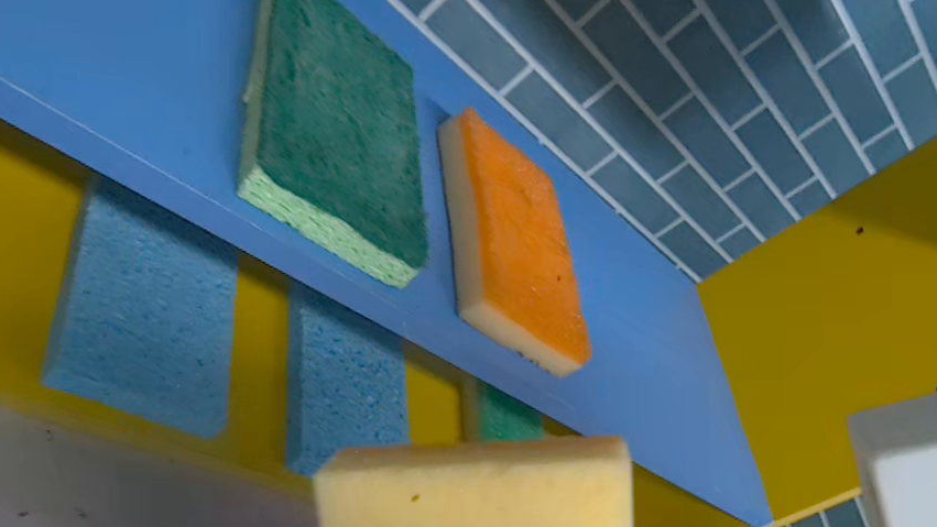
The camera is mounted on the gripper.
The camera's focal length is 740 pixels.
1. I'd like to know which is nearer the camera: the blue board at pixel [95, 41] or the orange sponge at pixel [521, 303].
the blue board
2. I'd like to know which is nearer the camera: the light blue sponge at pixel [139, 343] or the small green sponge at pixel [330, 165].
the small green sponge
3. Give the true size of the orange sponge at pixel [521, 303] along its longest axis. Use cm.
11.7 centimetres
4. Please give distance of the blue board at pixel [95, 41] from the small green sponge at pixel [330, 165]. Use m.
0.076 metres
